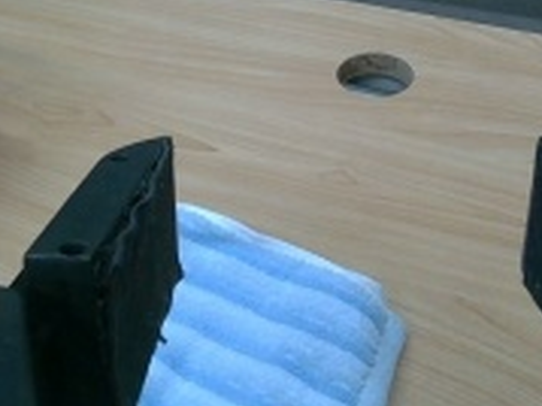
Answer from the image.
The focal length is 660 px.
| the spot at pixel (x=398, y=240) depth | 322 millimeters. |
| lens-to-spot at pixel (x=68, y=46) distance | 469 millimeters. |
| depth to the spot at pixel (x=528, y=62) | 418 millimeters. |
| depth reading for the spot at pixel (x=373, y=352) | 262 millimeters. |
